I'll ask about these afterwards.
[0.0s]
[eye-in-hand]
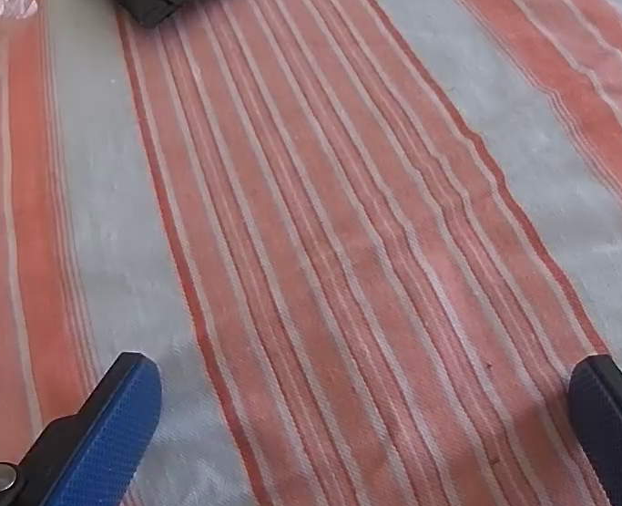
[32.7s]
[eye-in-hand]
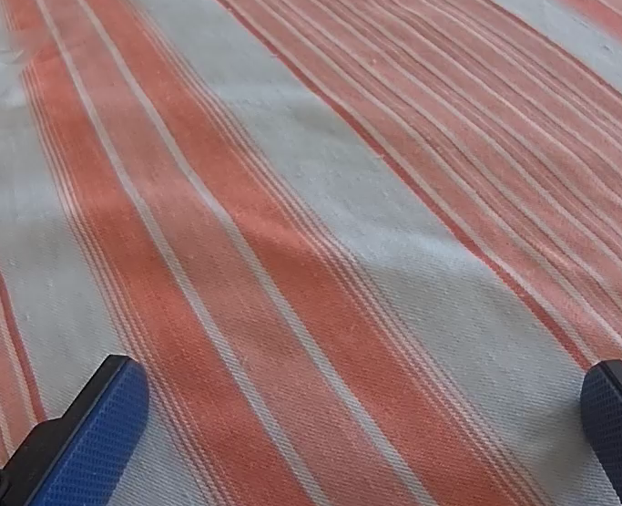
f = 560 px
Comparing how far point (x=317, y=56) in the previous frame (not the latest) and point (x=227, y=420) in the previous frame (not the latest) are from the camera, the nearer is point (x=227, y=420) in the previous frame (not the latest).
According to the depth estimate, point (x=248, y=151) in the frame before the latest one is 0.146 meters from the camera.
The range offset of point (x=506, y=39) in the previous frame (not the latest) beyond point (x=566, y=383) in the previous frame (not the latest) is 0.046 meters.
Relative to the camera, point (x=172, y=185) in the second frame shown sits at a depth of 0.150 meters.
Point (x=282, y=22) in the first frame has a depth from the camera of 0.168 meters.
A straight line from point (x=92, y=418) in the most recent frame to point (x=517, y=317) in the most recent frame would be 0.091 meters long.
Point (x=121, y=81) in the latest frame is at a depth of 0.177 meters.
